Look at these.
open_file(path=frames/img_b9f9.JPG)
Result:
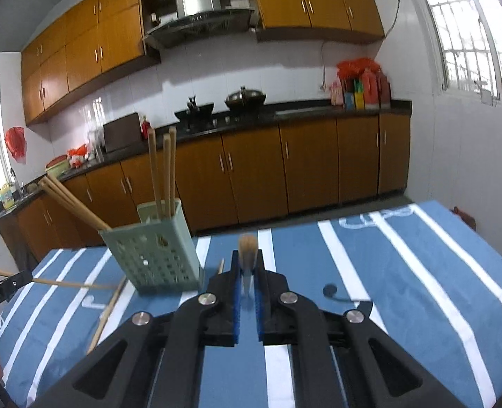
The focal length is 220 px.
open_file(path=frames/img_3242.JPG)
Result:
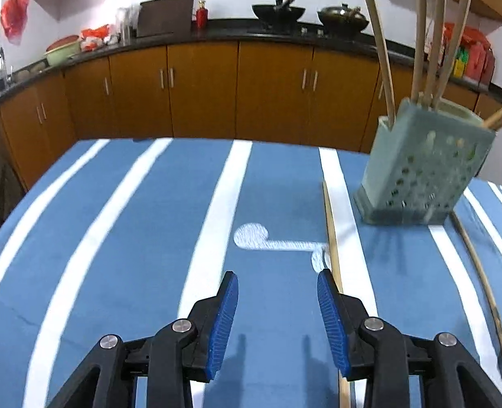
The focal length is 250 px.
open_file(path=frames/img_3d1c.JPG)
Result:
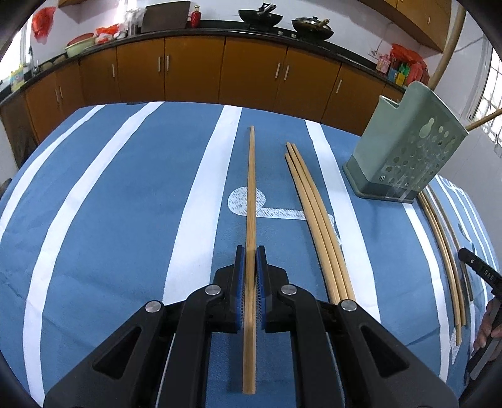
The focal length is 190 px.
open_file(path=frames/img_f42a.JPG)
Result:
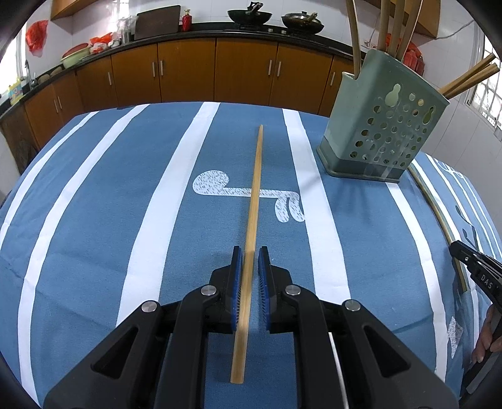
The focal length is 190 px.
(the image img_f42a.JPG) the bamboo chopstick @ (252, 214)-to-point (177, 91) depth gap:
939 millimetres.
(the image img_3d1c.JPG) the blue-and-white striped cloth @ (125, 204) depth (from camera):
139 millimetres.
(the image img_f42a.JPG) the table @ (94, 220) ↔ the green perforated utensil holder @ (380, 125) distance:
284 millimetres.
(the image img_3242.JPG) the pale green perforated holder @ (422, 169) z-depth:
205 millimetres.
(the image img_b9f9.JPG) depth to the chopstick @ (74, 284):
342 millimetres.
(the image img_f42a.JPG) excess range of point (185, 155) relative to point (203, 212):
44 millimetres.
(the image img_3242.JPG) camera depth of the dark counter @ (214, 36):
1063 millimetres.
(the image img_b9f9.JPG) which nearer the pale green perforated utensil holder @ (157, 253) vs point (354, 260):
The pale green perforated utensil holder @ (157, 253).
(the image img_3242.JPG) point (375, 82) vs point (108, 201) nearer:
Point (108, 201).
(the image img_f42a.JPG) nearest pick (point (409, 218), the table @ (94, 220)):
The table @ (94, 220).
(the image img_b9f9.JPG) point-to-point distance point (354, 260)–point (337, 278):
54 millimetres.
